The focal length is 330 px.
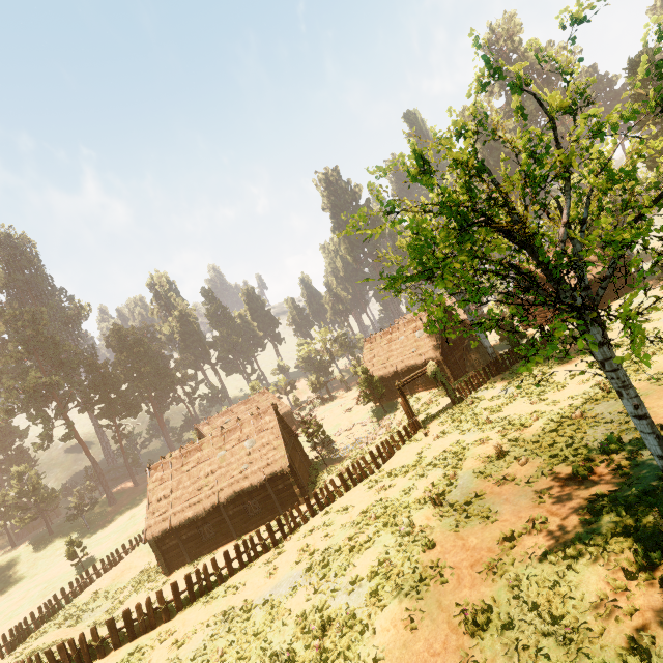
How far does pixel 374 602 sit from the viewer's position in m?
10.5

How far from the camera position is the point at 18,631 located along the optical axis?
75.1 feet

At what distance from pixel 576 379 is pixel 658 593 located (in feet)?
50.1

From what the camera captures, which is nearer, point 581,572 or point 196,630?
point 581,572

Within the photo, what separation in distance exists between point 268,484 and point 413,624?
19.3 meters

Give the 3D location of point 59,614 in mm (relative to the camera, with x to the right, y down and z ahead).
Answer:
(-20687, 21554, 25219)

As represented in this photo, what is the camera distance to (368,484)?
64.5 feet

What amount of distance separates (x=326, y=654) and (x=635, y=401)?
10571mm

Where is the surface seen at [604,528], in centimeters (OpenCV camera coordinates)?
(669, 484, 812)

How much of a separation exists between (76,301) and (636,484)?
88.4 metres

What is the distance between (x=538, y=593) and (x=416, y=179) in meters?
9.69

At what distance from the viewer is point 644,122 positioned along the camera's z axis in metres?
39.2

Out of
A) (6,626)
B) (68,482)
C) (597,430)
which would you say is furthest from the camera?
(68,482)

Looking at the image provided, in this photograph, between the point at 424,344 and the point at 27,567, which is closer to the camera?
the point at 424,344

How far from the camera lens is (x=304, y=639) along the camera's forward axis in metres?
10.7

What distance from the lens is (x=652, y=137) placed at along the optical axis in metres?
38.8

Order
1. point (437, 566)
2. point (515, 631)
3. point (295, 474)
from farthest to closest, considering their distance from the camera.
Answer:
1. point (295, 474)
2. point (437, 566)
3. point (515, 631)

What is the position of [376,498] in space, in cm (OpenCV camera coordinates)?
(233, 866, 1716)

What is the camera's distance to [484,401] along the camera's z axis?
22.5 meters

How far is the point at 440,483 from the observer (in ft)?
49.1

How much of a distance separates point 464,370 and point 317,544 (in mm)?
25494

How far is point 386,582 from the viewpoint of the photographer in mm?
10945

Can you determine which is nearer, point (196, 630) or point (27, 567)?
point (196, 630)
